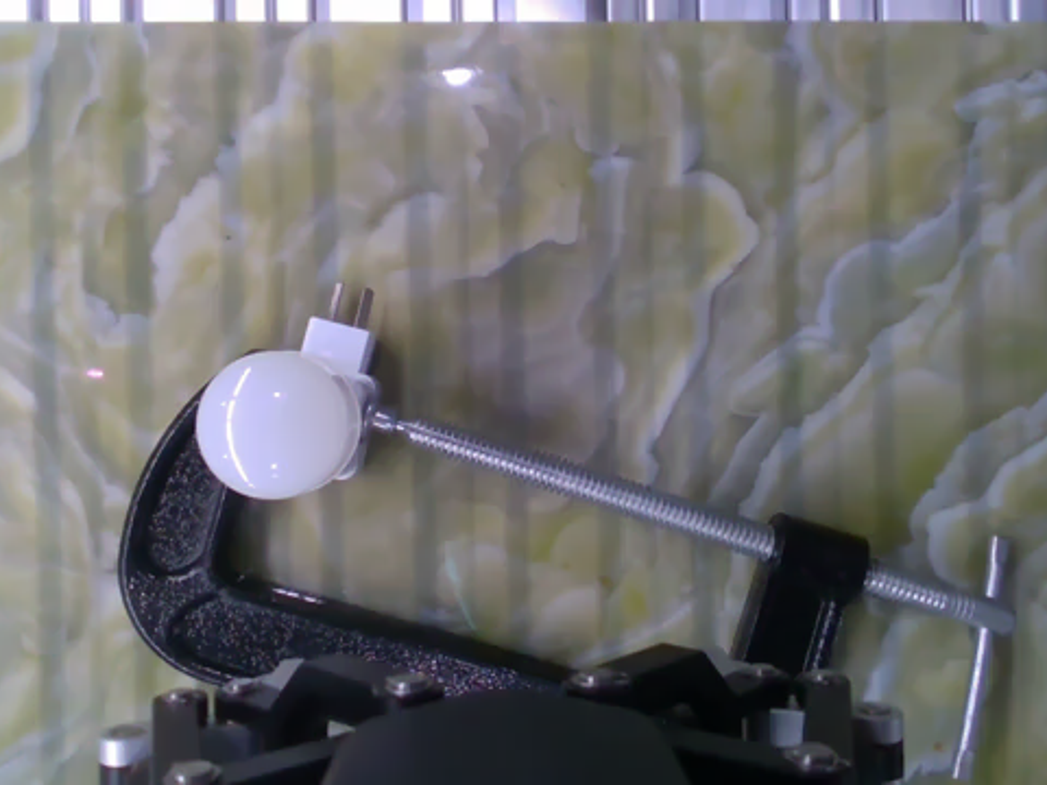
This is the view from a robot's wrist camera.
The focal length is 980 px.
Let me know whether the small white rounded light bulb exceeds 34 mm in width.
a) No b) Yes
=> b
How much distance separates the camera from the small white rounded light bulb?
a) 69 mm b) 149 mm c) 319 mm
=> c
